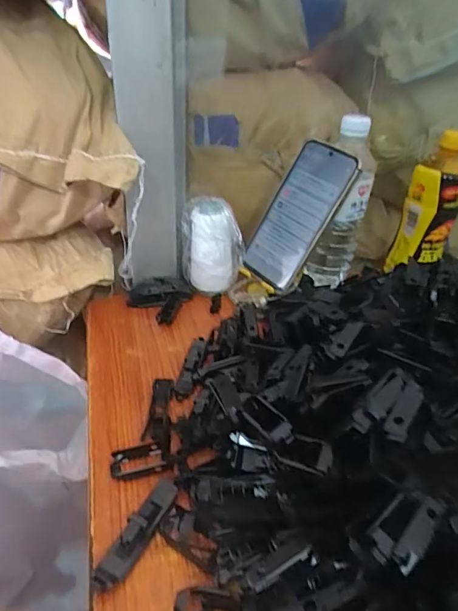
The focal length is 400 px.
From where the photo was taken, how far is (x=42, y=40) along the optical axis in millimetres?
422

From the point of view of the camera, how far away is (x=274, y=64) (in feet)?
1.737

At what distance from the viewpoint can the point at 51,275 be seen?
1.576ft

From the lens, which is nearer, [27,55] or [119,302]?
[27,55]

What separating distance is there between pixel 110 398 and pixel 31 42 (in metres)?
0.372

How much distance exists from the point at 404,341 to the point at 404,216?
0.310 m

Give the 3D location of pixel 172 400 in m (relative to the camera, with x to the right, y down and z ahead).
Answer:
(-0.052, 0.087, 0.369)

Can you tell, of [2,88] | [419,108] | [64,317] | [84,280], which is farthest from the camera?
[419,108]

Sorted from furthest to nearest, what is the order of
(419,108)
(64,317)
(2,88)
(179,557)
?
(419,108) → (64,317) → (2,88) → (179,557)

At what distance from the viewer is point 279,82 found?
1.812ft

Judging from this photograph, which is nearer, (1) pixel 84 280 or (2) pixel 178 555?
(2) pixel 178 555

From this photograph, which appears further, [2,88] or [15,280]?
[15,280]

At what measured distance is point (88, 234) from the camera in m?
0.534

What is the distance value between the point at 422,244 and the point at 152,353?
0.378m

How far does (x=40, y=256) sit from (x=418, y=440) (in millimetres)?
457

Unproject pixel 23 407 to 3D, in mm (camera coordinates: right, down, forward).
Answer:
(-286, 142, 562)

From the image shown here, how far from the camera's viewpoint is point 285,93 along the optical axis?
55.1cm

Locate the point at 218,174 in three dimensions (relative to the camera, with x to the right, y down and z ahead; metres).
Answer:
(-0.014, -0.173, 0.531)

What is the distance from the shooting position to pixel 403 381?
0.263m

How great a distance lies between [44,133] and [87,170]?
0.212 feet

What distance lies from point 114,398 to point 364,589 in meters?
0.248

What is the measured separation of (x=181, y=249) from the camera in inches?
19.81

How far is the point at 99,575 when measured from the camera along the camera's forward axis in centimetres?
24.5
